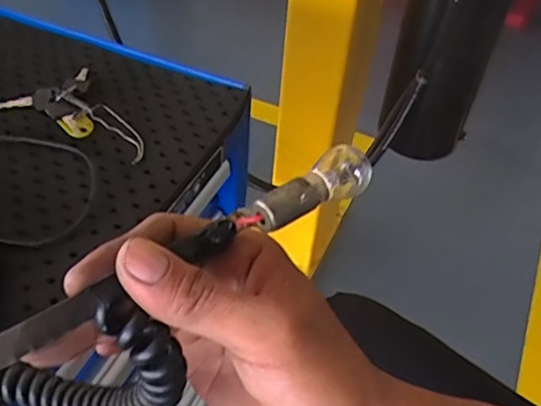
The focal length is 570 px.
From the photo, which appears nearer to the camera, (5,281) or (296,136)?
(5,281)

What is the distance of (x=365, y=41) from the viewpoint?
1.301 meters

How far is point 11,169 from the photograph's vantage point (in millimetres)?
428

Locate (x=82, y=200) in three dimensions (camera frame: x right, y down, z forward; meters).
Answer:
(-0.135, -0.002, 0.407)

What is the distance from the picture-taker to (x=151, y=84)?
51.7 centimetres

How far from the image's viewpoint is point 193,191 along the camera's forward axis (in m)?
0.458

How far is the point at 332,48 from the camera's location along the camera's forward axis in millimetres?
1095

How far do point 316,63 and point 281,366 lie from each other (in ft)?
3.236

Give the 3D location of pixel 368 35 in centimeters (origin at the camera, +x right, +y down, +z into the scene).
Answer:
(22.0, -37.6, 127.6)

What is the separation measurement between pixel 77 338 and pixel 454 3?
2.765ft

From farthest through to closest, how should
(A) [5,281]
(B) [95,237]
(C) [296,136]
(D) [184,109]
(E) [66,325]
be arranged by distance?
(C) [296,136]
(D) [184,109]
(B) [95,237]
(A) [5,281]
(E) [66,325]

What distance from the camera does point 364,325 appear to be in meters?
0.466

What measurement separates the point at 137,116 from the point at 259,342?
0.315 meters

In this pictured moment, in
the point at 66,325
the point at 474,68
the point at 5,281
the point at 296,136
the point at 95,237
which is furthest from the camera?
the point at 296,136

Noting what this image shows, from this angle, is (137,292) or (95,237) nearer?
(137,292)

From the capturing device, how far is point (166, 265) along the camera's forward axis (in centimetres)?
21.5

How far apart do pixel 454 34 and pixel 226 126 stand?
68.4cm

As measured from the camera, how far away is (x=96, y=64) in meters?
0.535

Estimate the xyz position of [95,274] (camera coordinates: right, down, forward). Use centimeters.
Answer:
(-6.6, 2.7, 21.4)

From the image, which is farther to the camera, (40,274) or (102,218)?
(102,218)

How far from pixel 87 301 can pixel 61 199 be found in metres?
0.216

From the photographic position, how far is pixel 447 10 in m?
0.929

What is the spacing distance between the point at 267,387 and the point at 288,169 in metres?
1.155
